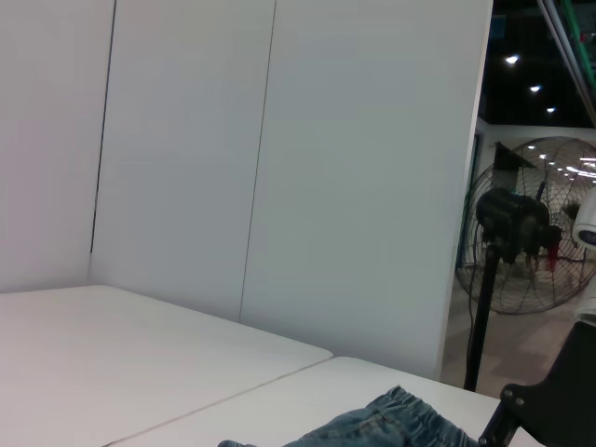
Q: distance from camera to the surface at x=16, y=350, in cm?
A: 77.0 cm.
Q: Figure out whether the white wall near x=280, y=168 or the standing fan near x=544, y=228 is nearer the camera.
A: The white wall.
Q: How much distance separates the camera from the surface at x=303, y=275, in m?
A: 1.031 m.
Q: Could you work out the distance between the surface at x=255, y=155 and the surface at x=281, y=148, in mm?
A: 57 mm.
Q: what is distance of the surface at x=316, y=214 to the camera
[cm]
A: 101.8 cm.
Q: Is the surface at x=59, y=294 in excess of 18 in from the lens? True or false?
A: True.
